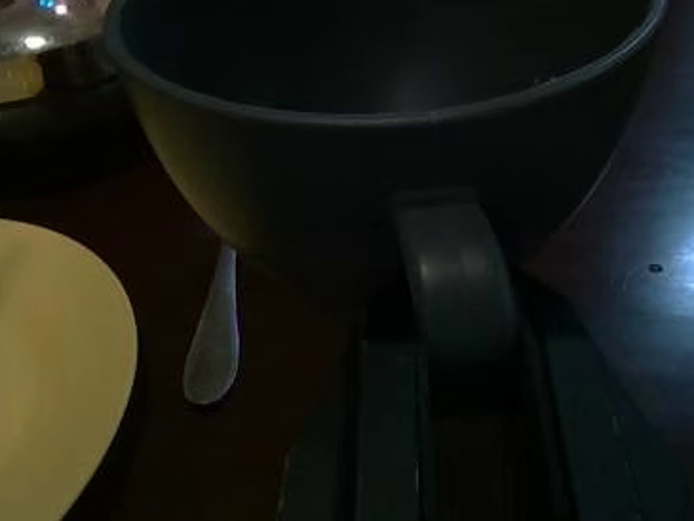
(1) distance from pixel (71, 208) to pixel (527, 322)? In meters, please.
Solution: 0.302 meters.
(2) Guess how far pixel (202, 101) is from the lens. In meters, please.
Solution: 0.098 meters.
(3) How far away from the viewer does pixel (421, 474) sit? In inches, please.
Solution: 2.8 inches.
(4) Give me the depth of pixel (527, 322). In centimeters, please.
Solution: 9.1 centimeters.
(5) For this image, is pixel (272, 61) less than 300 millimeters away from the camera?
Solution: Yes.
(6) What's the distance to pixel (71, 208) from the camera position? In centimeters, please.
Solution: 35.3 centimeters.
